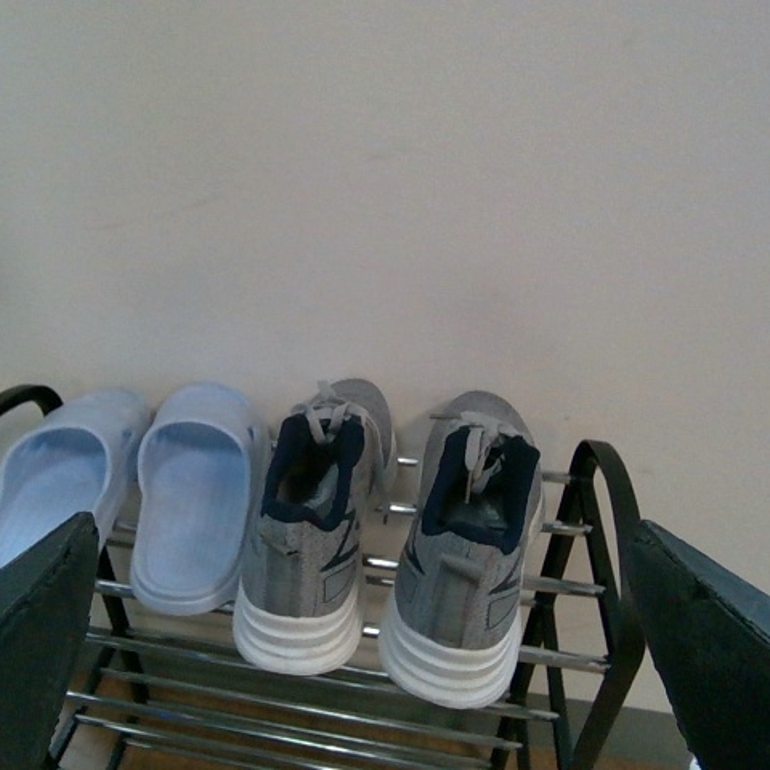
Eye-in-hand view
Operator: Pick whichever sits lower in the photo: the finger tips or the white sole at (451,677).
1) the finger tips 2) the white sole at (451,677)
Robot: 2
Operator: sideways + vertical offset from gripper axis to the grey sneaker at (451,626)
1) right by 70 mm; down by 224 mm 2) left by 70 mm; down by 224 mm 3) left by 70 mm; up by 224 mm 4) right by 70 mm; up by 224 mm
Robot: 1
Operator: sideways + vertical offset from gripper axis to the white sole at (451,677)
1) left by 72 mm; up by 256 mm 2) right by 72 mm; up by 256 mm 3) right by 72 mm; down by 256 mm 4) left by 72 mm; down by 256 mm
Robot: 3
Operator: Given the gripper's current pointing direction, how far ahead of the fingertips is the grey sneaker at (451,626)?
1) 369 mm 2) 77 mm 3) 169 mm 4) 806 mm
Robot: 3
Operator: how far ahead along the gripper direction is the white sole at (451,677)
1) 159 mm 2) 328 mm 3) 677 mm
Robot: 1
